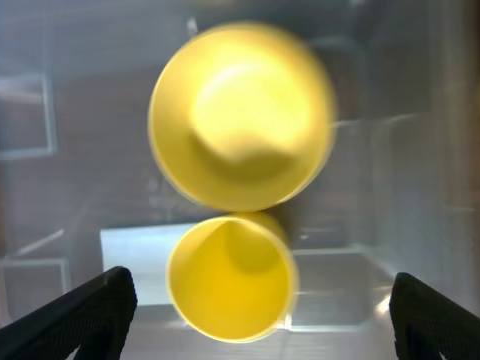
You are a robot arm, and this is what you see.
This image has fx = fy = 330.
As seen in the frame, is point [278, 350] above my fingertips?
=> no
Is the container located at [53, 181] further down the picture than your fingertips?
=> no
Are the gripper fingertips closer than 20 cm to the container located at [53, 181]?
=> no
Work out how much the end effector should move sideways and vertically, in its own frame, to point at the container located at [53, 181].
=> left 19.3 cm, down 5.7 cm
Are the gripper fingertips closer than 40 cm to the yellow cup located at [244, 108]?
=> yes
